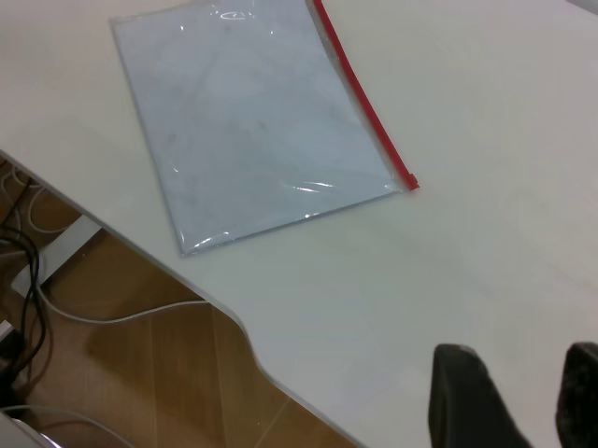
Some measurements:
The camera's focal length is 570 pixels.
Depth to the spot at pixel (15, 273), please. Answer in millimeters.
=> Roughly 1464 millimeters
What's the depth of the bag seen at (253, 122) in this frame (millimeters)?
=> Roughly 593 millimeters
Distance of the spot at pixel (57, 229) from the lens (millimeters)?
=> Roughly 1532 millimeters
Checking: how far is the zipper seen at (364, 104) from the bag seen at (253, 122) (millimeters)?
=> Roughly 121 millimeters
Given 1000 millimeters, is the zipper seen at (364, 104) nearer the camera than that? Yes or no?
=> Yes
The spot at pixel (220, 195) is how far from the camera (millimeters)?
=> Roughly 549 millimeters
